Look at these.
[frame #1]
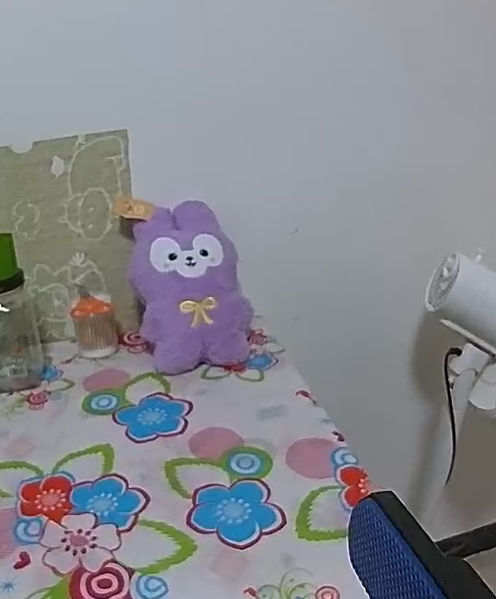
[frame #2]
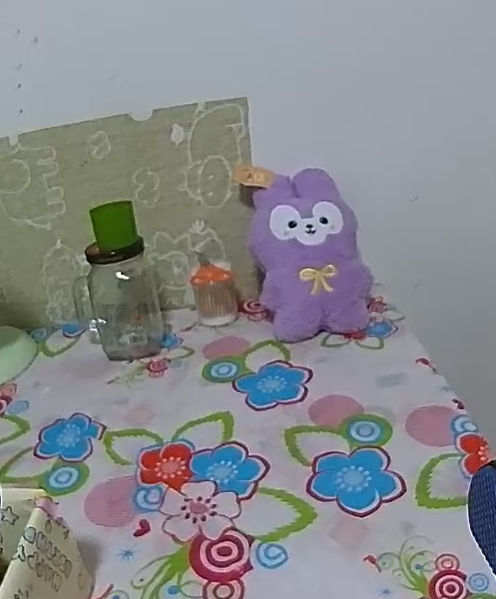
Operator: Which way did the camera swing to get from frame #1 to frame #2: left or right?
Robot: Left
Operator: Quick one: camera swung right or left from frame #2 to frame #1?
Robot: Right
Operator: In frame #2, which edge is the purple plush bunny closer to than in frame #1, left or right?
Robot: Right
